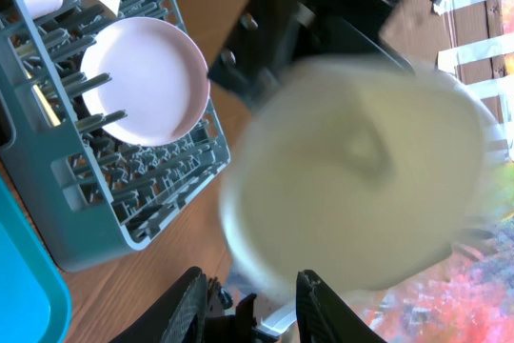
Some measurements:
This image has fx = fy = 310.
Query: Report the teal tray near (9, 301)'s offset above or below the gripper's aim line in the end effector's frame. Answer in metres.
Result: Down: 0.181 m.
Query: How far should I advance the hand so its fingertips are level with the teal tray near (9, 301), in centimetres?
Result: 14.9 cm.
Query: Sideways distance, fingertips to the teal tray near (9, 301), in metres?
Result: Left: 0.245 m.
